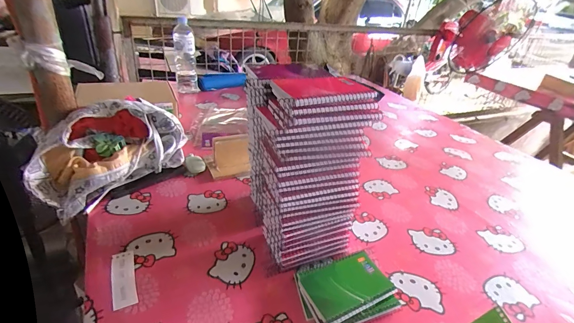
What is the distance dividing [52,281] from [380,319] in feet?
4.769

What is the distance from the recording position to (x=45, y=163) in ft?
2.016

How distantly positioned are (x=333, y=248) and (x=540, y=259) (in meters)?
0.402

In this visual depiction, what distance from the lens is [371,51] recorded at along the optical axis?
5.560 feet

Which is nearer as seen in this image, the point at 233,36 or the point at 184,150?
the point at 184,150

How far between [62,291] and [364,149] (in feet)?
4.845

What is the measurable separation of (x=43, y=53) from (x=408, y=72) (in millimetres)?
1697

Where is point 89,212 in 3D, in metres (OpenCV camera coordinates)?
(-0.373, 0.096, 0.594)

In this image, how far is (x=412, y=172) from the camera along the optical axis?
84.0 cm

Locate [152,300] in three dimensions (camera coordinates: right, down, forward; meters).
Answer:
(-0.198, 0.203, 0.461)

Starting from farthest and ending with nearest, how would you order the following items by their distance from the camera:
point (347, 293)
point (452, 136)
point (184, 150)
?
point (452, 136), point (184, 150), point (347, 293)

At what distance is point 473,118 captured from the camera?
2.356 metres

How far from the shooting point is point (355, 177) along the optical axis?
481 mm

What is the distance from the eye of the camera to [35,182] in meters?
0.579

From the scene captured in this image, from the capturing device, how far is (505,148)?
3.415 ft

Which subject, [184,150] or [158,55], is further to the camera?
[158,55]

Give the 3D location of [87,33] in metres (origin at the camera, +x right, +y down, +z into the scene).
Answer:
(-0.773, -0.495, 1.217)

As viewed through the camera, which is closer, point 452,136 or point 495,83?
point 452,136

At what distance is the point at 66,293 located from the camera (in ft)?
4.358

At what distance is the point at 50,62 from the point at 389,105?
1097 millimetres

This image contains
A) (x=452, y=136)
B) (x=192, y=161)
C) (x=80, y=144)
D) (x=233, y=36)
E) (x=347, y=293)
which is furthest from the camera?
(x=233, y=36)

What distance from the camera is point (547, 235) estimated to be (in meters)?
0.668

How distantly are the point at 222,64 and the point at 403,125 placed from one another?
961 mm
